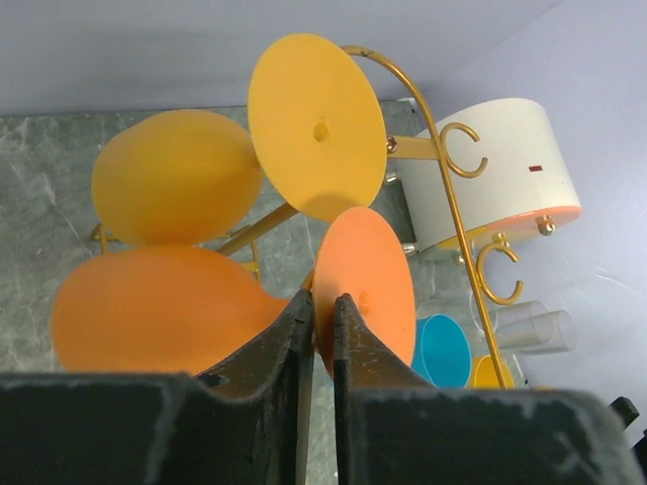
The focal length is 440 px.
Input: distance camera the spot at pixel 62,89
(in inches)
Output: 16.6 in
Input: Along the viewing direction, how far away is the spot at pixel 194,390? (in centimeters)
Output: 3.5 cm
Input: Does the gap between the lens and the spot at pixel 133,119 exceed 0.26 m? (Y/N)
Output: Y
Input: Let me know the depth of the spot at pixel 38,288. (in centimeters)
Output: 39.1 cm
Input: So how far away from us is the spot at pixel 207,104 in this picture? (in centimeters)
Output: 55.9 cm
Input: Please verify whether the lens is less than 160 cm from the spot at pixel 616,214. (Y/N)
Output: Y
